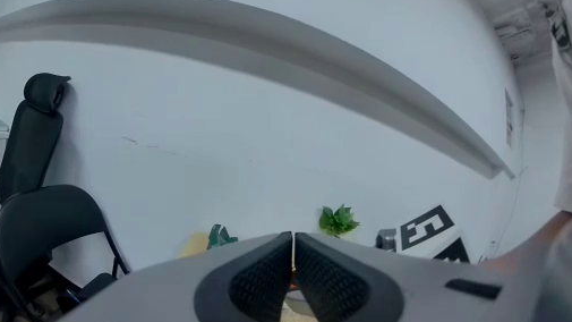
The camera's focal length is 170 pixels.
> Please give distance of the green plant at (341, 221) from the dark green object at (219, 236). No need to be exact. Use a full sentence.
The 3D distance between the green plant at (341, 221) and the dark green object at (219, 236) comes to 47 cm.
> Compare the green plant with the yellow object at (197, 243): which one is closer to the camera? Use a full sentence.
In the comparison between the green plant and the yellow object at (197, 243), the closer to the camera is the yellow object.
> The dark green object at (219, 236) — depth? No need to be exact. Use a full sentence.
The scene depth at the dark green object at (219, 236) is 43 cm.
